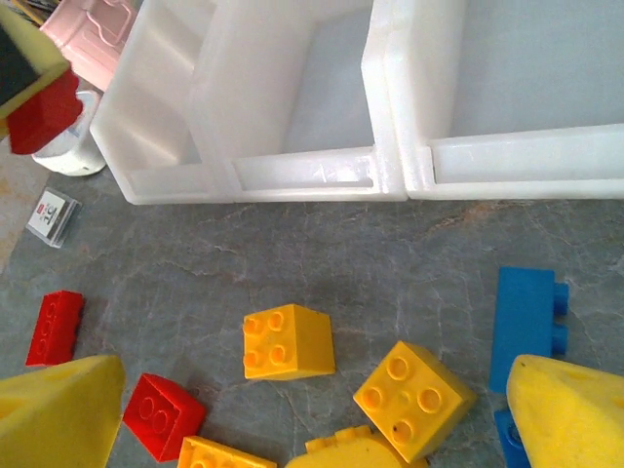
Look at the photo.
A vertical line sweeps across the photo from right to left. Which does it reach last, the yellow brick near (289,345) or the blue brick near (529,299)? The yellow brick.
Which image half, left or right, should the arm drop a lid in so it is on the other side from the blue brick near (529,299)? Left.
